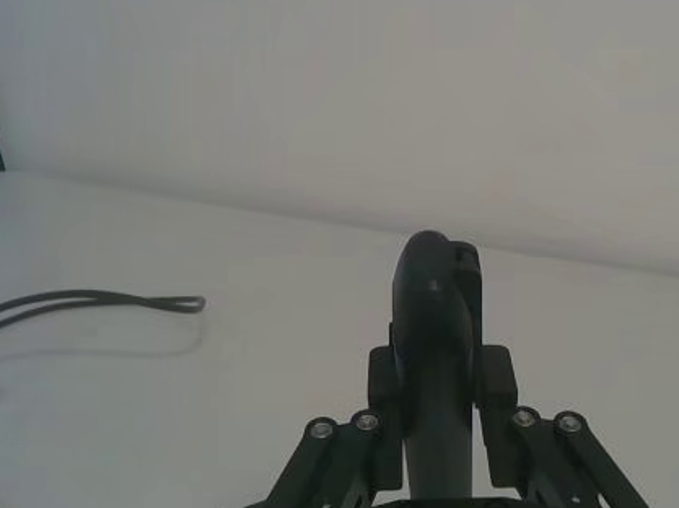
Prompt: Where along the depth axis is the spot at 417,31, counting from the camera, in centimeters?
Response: 59.7

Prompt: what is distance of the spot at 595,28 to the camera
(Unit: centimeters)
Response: 53.1

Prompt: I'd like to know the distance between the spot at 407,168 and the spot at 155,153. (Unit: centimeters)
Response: 32.1

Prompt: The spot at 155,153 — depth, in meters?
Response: 0.798

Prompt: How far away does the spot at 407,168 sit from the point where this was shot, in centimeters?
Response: 67.1

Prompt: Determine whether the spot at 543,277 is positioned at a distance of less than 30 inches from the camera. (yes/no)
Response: Yes

